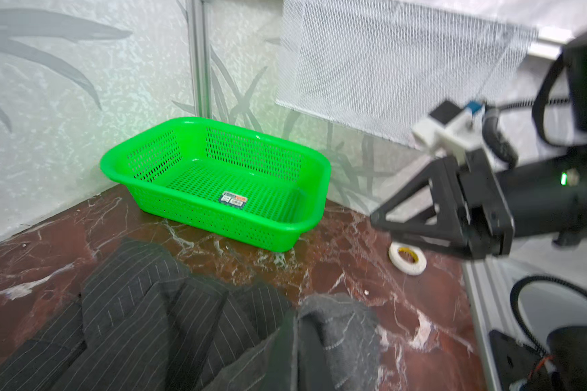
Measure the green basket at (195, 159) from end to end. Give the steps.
Actual size: about 37.7 cm
Endpoints: (118, 145), (323, 209)
Size in the image = sqrt((323 - 118)^2 + (209 - 145)^2) = 215 px
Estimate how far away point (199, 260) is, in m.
0.376
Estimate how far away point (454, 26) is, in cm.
34.8
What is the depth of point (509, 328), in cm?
38.4
